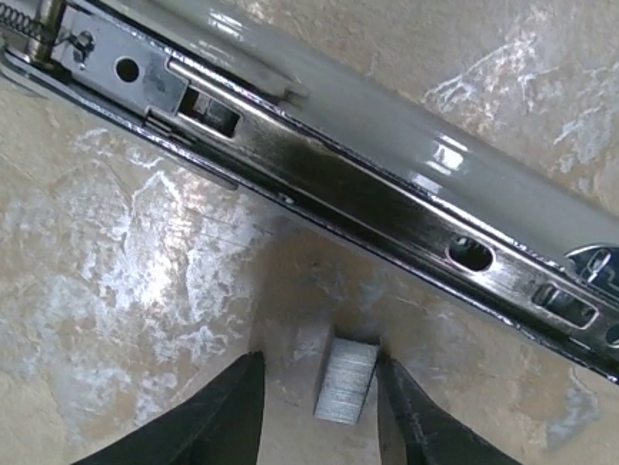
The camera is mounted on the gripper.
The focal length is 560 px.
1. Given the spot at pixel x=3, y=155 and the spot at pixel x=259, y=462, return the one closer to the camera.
It looks like the spot at pixel x=3, y=155 is nearer.
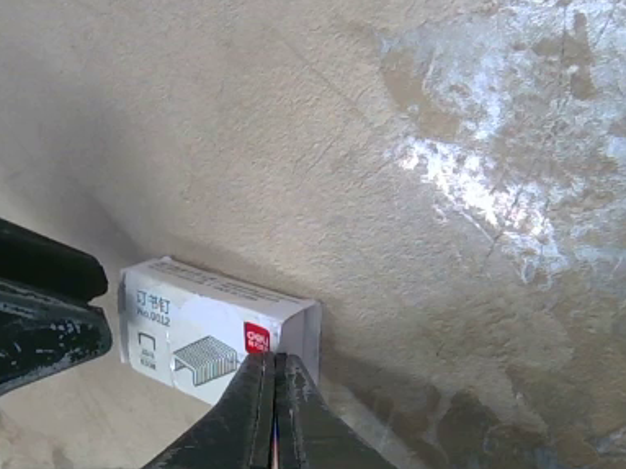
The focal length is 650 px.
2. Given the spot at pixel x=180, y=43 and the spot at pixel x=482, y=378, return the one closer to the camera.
It looks like the spot at pixel x=482, y=378 is nearer.
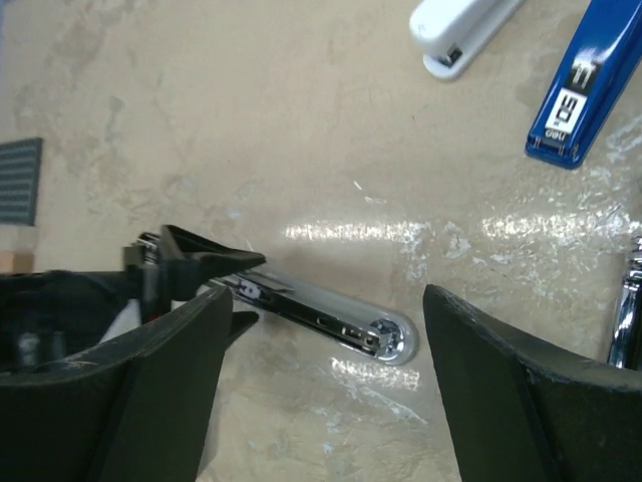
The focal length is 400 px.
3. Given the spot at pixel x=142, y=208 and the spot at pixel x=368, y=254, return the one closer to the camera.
It looks like the spot at pixel x=368, y=254 is nearer.
